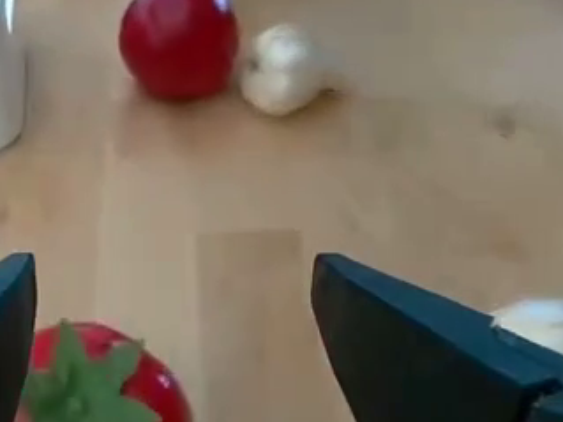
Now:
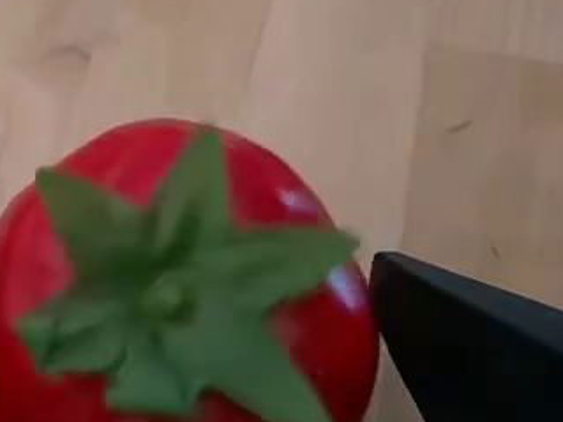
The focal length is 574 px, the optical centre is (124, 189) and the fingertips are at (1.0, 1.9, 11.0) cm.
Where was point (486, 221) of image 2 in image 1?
[249, 330]
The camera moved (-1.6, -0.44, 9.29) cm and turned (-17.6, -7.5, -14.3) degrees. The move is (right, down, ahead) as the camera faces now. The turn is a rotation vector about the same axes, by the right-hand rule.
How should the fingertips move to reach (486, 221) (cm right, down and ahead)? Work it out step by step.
In image 1: (249, 330)
Lens distortion: small
Without the rotation = (249, 330) rotated by (17.6, 7.5, 14.3) degrees = (307, 190)
Disparity in x = 307 - 486 = -179 px
Pixels from centre = 307 - 124 = 183 px
Depth = (focal length · move right - pixels from centre · move ahead) / disparity = (574 · (-1.6) - 183 · 9.29) / (-179) = (-918.4 - 1700.07) / (-179) = -2618.47 / (-179) = 14.6 cm
Right of the camera = (x - centre x) · depth / focal length = (486 - 124) · 14.6 / 574 = 9.2 cm
Down from the camera = (y - centre y) · depth / focal length = (221 - 189) · 14.6 / 574 = 0.8 cm
Offset = (right, down, depth) - fingertips = (9.2, 0.8, 14.6) - (1.0, 1.9, 11.0) = (8.2, -1.1, 3.6) cm
Between the fingers? no
